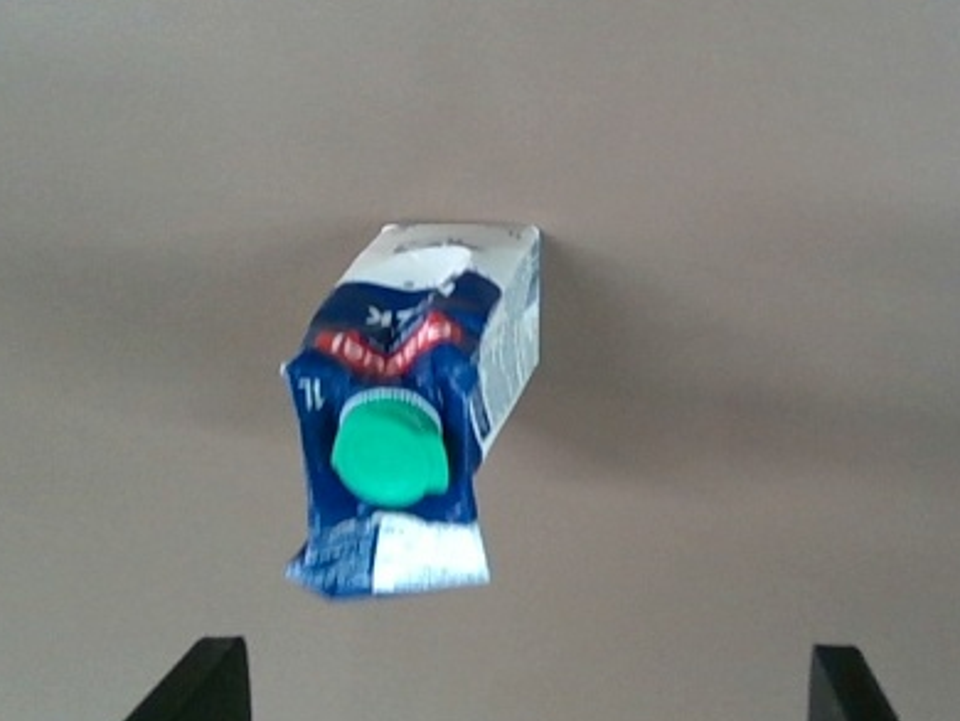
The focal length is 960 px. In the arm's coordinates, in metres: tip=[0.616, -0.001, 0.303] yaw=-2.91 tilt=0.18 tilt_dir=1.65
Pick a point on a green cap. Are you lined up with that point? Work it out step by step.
Green cap: pixel (390, 458)
Spot straight below the gripper: (588, 263)
Gap right in the image ~ -0.052 m
Gap up in the image ~ -0.012 m
Image right, in the arm's axes = (cos(yaw), sin(yaw)) = (cos(-2.91), sin(-2.91)) = (-0.973, -0.230)
Image up, in the arm's axes = (-sin(yaw), cos(yaw)) = (0.230, -0.973)
Move = gap right * image right + gap up * image up = -0.052 * (-0.973, -0.230) + (-0.012) * (0.230, -0.973) = (0.048, 0.024) m
New position = tip + move = (0.616, -0.001) + (0.048, 0.024) = (0.664, 0.023) m
Length of the move = sqrt(0.048**2 + 0.024**2) = 0.054 m
Lined up (within 0.02 m)? 0.054 >= 0.02, so no
